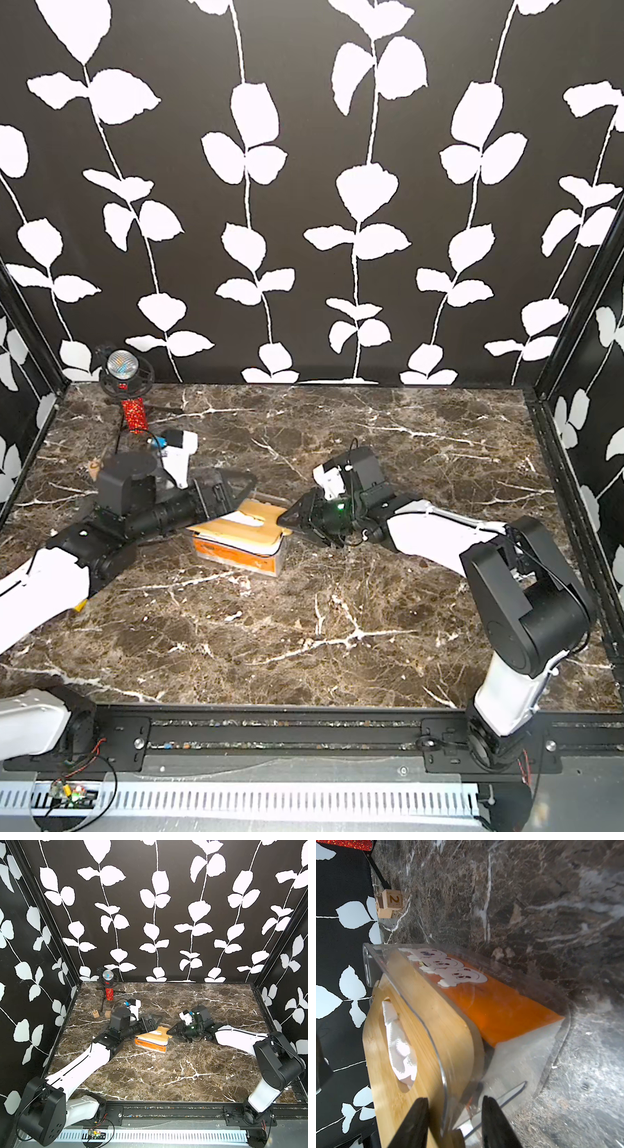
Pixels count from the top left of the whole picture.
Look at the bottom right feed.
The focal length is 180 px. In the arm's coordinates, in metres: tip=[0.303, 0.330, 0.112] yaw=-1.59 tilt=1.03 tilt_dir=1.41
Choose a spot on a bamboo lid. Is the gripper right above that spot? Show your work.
Bamboo lid: at (434, 1018)
Going straight down, the gripper lands at: (496, 1081)
Offset right in the image ≈ -0.021 m
Offset up in the image ≈ 0.039 m
Image right, in the arm's axes = (cos(yaw), sin(yaw)) = (cos(-1.59), sin(-1.59)) = (-0.019, -1.000)
Image up, in the arm's axes = (-sin(yaw), cos(yaw)) = (1.000, -0.019)
Move = offset right × image right + offset up × image up = -0.021 × (-0.019, -1.000) + 0.039 × (1.000, -0.019) = (0.039, 0.020) m
Target = tip + move = (0.303, 0.330) + (0.039, 0.020) = (0.342, 0.350) m
Length of the move = √(0.039² + 0.020²) = 0.044 m
Lined up (within 0.02 m)? 0.044 ≥ 0.02, so no
